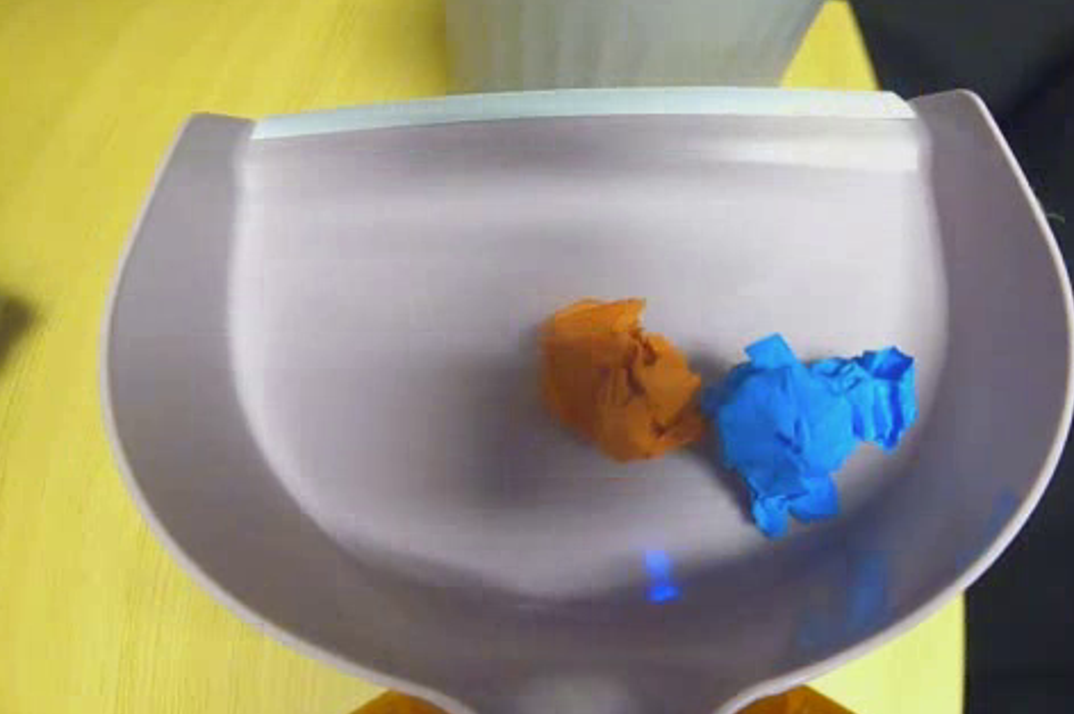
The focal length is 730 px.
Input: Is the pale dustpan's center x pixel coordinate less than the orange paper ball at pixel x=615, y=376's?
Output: yes
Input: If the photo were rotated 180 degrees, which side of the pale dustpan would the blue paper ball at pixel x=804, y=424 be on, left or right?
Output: left
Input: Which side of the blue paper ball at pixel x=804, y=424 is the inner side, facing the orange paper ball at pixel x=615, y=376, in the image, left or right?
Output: left
